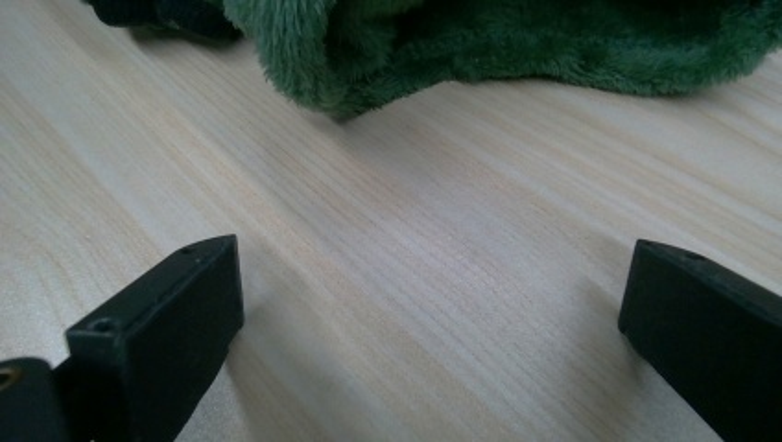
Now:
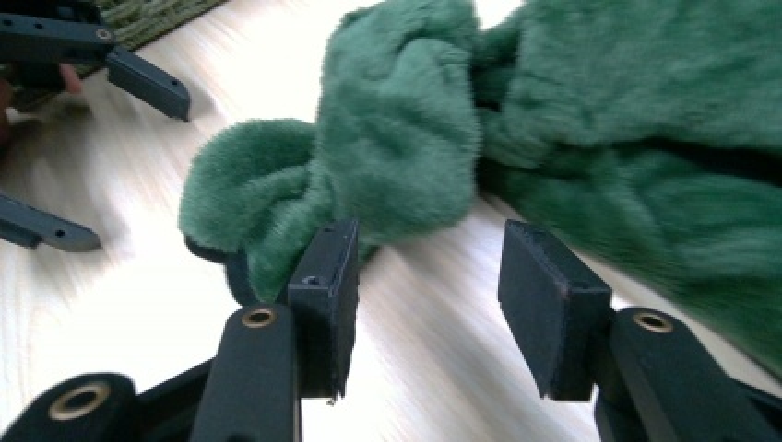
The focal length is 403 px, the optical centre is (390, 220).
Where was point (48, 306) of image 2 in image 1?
out of view
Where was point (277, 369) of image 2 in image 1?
on the gripper
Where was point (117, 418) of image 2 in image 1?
on the gripper
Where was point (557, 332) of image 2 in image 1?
on the gripper
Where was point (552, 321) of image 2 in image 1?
on the gripper
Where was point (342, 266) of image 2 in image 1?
on the gripper
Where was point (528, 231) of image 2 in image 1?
on the gripper
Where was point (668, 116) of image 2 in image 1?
out of view
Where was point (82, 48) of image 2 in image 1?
out of view
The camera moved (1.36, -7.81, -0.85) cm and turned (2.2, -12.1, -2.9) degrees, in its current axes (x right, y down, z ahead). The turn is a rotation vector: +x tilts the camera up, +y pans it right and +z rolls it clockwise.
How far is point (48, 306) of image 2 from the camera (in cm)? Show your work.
Same point in image 1: out of view, so can't triangulate
Depth ≈ 17.5 cm
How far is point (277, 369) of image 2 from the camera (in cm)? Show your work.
Same point in image 1: it moves with the camera, so can't triangulate
Depth ≈ 5.4 cm
